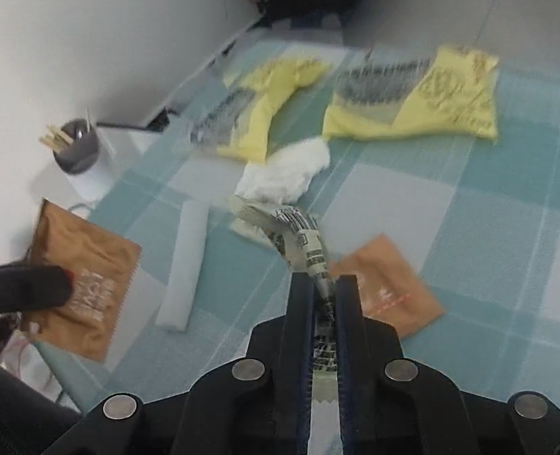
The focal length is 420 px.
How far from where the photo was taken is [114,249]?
0.183 meters

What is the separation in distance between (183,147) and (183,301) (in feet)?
0.534

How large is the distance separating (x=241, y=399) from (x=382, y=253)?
0.177 m

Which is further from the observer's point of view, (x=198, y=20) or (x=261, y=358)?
(x=198, y=20)

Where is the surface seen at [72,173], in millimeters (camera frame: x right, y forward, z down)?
(-436, 797, -100)

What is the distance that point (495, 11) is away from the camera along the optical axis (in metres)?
1.055

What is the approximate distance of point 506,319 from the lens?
190mm

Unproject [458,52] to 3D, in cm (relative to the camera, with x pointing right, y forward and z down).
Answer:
(14.0, 28.7, -13.6)

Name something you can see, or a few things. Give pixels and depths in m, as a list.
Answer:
- crumpled printed wrapper [304, 244]: 0.134 m

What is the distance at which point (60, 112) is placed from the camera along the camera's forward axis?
2.946 ft

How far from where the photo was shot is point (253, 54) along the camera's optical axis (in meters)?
0.431

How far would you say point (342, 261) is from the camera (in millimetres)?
245

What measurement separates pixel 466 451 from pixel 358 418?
0.072ft

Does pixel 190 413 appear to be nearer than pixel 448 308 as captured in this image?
Yes

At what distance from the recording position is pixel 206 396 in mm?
74

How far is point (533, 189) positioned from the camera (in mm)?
225

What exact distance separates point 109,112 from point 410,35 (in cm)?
88.3

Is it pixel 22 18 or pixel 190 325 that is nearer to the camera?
pixel 190 325
